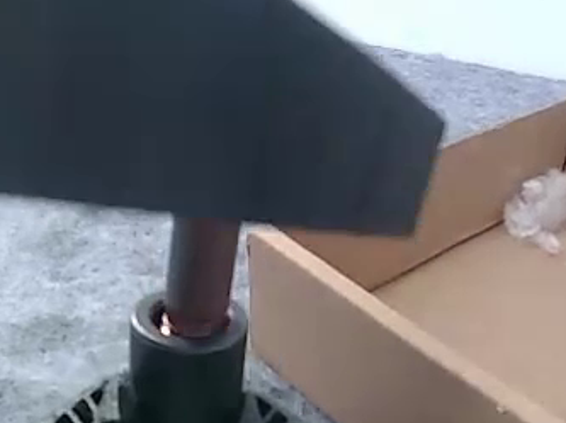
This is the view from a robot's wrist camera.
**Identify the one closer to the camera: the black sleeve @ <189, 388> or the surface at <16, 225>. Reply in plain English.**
Pretty sure it's the black sleeve @ <189, 388>.

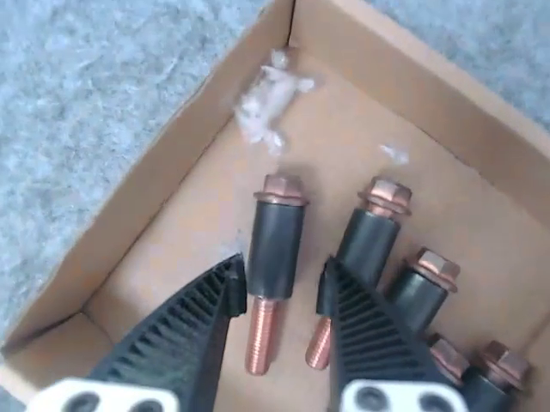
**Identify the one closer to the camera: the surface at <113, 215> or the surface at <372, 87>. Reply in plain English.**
Pretty sure it's the surface at <113, 215>.

